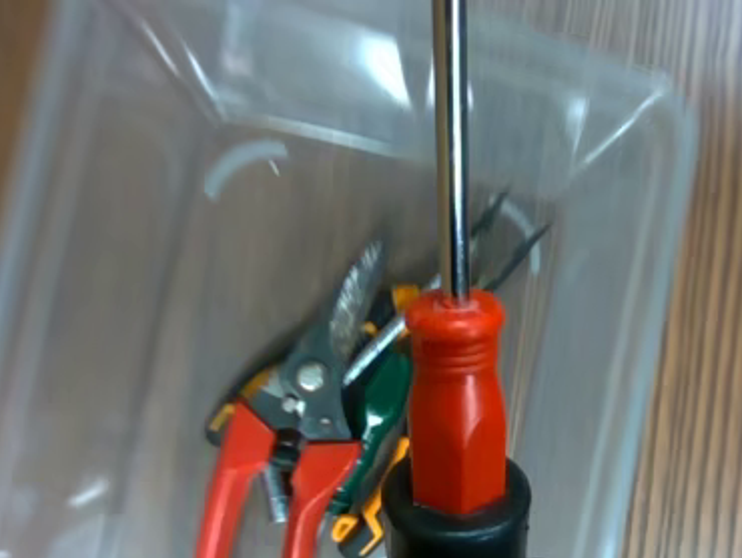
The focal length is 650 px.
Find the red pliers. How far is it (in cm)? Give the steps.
Position in the image: (293, 408)
Opposite edges: (229, 425), (353, 462)
Size in the image = sqrt((353 - 229)^2 + (462 - 425)^2) = 129 px
True size: about 4.9 cm
Depth = focal length * true size / size in the image = 650 * 4.9 / 129 = 24.7 cm
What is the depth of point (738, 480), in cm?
30.3
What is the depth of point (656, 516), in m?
0.299
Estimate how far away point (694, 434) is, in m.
0.300
